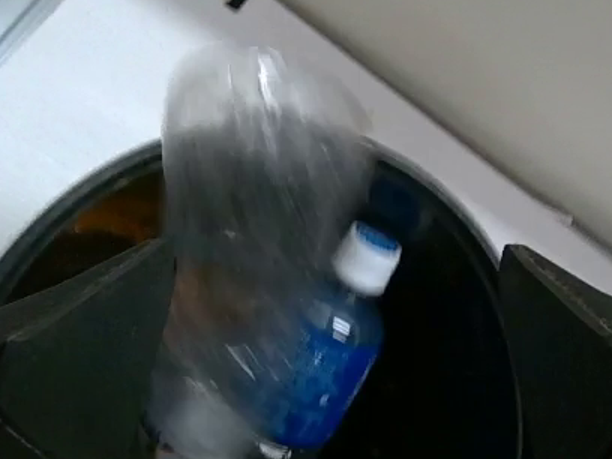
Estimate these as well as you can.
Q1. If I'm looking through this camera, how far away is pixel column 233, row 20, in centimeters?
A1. Approximately 53.7 centimeters.

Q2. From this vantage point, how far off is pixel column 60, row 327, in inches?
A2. 3.9 inches from the camera.

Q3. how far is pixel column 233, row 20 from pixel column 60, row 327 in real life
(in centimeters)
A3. It comes to 48.6 centimeters.

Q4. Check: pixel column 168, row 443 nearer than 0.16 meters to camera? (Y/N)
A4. N.

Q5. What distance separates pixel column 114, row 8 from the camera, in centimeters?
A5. It's roughly 50.1 centimeters from the lens.

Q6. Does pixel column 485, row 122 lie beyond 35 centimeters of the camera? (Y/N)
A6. Y.

